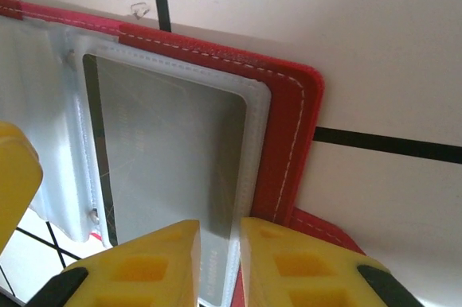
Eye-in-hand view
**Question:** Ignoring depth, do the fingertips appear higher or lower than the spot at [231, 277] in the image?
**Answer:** higher

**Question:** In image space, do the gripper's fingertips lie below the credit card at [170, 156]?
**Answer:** yes

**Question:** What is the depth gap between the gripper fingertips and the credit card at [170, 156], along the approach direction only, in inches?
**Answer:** 0.4 in

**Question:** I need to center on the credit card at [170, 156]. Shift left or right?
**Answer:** left

